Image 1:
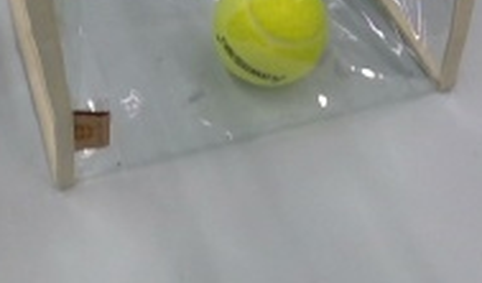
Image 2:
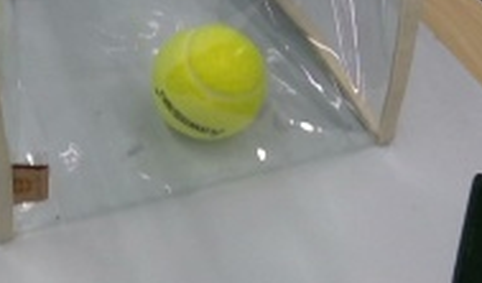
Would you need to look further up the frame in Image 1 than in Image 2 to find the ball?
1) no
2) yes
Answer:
2)
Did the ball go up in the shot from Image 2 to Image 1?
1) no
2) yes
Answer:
2)
